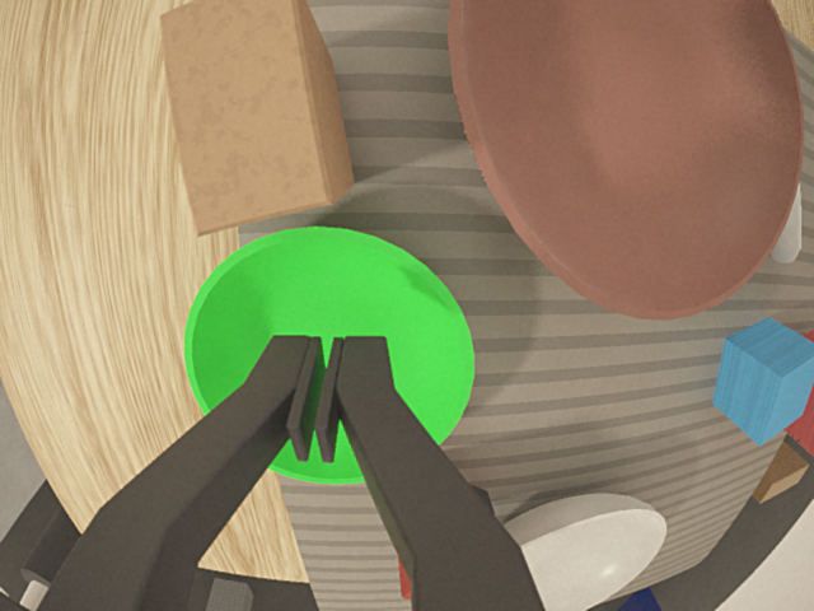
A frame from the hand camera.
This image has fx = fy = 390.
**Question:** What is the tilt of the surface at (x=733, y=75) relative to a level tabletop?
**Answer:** 38 deg

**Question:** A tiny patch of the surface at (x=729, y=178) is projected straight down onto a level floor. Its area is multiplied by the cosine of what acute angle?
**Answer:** 38 deg

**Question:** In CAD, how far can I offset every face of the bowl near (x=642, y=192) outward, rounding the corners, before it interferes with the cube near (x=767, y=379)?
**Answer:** 6.4cm

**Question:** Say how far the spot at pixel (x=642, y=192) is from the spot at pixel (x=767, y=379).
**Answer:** 11.5cm

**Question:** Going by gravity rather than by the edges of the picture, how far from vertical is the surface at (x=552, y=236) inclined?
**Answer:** 35 deg

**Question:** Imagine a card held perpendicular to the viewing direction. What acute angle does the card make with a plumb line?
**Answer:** 69 deg

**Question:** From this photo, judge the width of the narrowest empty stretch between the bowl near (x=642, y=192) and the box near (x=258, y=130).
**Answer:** 2.8cm

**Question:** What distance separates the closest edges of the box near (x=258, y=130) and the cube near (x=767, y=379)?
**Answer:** 19.8cm

